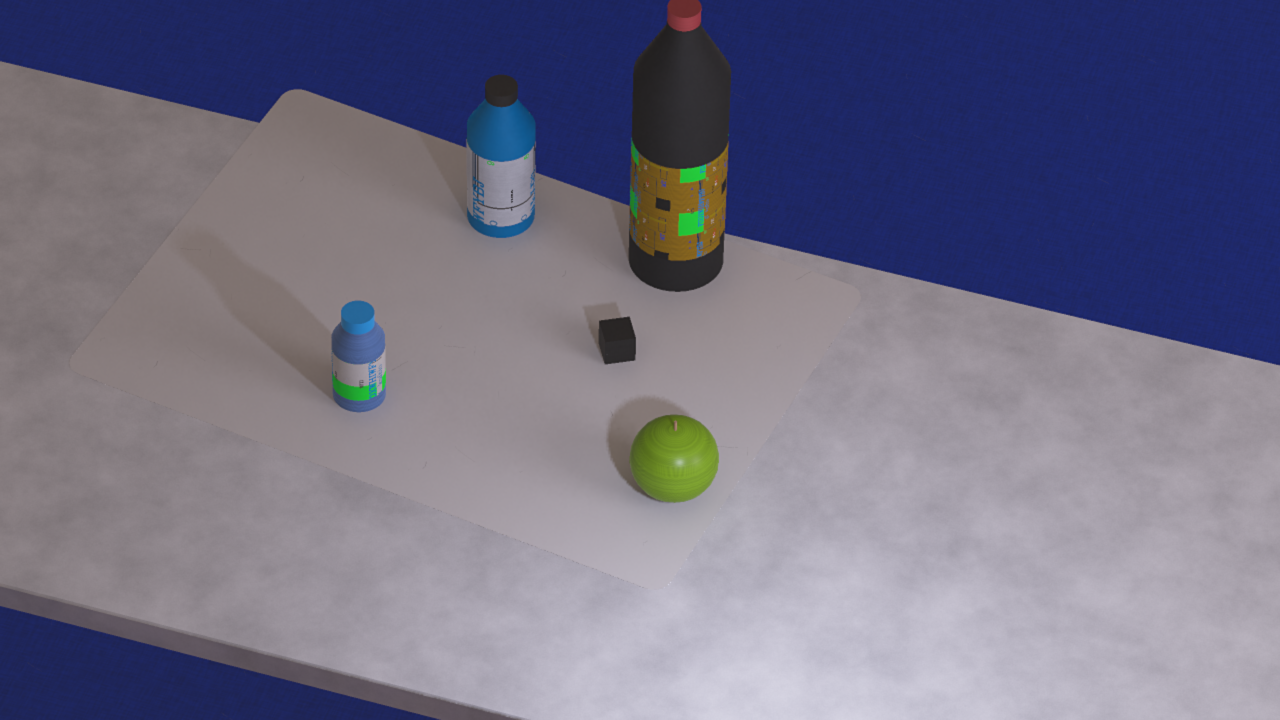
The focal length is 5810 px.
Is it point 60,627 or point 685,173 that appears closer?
point 685,173

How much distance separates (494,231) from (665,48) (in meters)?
0.309

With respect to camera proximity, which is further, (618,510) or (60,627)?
(60,627)

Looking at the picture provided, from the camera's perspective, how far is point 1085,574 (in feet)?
16.721

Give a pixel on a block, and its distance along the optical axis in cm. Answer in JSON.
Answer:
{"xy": [617, 340], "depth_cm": 524.9}

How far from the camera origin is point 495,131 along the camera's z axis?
5297mm

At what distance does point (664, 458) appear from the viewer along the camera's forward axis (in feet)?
16.724

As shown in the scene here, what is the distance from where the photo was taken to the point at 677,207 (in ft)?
17.257

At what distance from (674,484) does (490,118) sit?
41.7cm

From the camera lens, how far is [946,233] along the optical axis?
667.7cm

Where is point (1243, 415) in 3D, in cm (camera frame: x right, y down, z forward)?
(54.4, 5.0, 523.8)

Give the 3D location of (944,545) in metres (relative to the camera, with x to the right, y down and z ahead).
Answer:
(0.268, 0.163, 5.118)

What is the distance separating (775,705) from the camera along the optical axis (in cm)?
498.1

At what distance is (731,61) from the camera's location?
270.77 inches

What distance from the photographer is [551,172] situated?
673.6 cm

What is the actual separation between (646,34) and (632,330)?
5.540ft

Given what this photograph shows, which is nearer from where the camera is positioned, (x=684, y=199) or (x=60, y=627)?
(x=684, y=199)

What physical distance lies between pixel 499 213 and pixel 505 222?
1.3 centimetres
